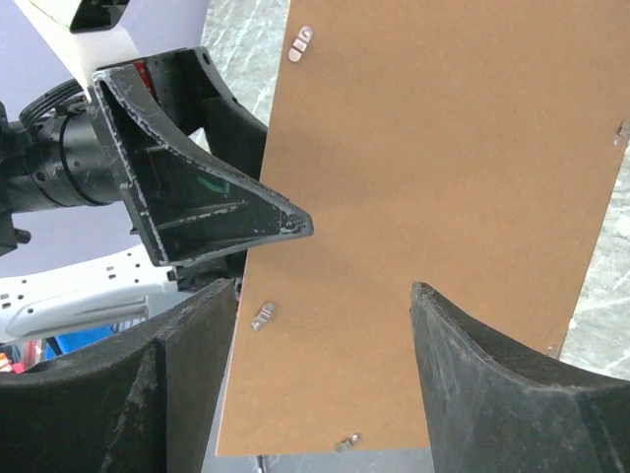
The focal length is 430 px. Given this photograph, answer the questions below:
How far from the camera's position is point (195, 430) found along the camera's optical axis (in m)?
0.11

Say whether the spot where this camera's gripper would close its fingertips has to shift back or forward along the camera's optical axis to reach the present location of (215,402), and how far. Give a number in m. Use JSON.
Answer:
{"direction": "back", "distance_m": 0.023}

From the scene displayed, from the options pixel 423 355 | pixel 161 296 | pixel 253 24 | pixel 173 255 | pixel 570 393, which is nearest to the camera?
pixel 570 393

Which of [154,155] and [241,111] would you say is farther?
[241,111]

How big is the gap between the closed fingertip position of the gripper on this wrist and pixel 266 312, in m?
0.12

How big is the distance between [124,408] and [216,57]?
2.380ft

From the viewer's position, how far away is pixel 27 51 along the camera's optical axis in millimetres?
599

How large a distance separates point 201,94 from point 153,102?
0.08 m

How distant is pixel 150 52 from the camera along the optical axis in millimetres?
704

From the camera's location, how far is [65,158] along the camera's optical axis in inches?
9.43

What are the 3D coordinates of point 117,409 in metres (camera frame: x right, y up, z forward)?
(-0.033, -0.029, 0.072)

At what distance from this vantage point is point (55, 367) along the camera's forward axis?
7.5cm

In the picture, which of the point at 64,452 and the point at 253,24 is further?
the point at 253,24

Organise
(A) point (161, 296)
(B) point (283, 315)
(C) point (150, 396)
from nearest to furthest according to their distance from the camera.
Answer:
(C) point (150, 396), (B) point (283, 315), (A) point (161, 296)

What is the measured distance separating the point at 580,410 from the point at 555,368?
30 millimetres

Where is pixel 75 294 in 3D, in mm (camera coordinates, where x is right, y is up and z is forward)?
(-265, -64, 485)

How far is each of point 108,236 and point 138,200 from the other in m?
0.67

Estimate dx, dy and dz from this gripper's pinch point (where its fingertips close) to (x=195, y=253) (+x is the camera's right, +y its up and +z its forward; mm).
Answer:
(-65, 9, 81)

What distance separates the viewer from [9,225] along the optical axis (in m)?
0.28

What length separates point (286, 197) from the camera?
0.24 m

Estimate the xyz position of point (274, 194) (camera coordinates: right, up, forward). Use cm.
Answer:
(-2.1, 2.1, 21.9)

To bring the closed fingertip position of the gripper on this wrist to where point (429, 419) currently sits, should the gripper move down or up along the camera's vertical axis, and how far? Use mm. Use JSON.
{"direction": "down", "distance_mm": 31}

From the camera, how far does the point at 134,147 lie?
0.20 meters

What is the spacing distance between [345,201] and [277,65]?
0.43 m

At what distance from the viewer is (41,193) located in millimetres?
254

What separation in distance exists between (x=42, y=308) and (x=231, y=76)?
0.43 metres

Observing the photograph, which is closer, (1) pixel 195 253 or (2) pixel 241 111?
(1) pixel 195 253
